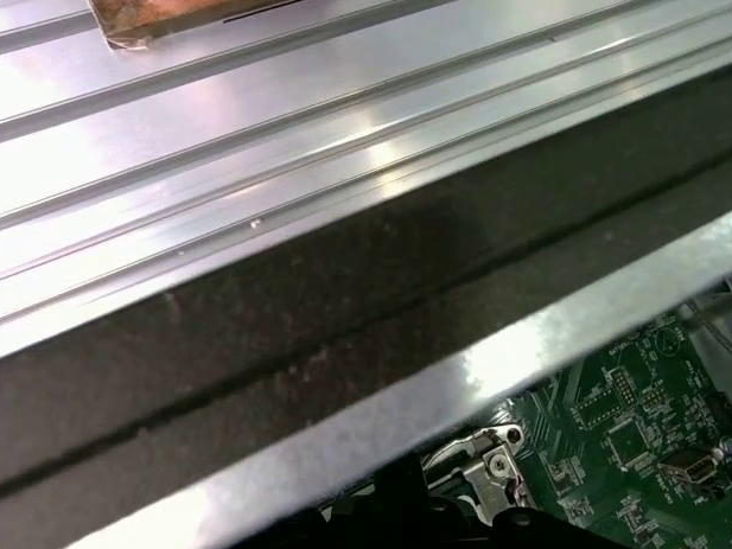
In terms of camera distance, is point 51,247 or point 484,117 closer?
point 51,247

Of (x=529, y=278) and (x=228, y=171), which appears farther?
(x=228, y=171)

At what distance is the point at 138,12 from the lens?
0.687 ft

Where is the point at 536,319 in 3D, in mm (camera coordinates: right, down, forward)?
(14, 4, 40)

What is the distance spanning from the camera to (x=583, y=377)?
0.647ft

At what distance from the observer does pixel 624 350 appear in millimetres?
203

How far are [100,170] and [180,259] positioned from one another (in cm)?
5.4

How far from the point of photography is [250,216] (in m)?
0.208

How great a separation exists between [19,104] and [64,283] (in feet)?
0.265

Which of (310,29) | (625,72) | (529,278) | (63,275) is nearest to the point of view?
(529,278)

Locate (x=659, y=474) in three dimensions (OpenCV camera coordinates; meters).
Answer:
(0.123, 0.084, 0.195)

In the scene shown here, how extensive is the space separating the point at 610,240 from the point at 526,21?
0.833ft

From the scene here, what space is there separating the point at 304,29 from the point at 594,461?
236 millimetres

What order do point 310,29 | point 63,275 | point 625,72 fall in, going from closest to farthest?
point 63,275 < point 310,29 < point 625,72

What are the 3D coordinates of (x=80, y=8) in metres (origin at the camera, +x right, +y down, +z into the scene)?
(-0.128, -0.119, 0.210)

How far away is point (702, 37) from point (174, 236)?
0.988ft

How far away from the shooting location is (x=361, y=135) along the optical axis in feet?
0.737

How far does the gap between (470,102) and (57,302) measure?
0.209 metres

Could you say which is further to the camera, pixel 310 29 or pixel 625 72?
pixel 625 72

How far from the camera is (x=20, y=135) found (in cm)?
19.8

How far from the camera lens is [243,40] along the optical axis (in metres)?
0.223

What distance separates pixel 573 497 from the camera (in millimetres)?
187

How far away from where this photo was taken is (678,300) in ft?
0.140
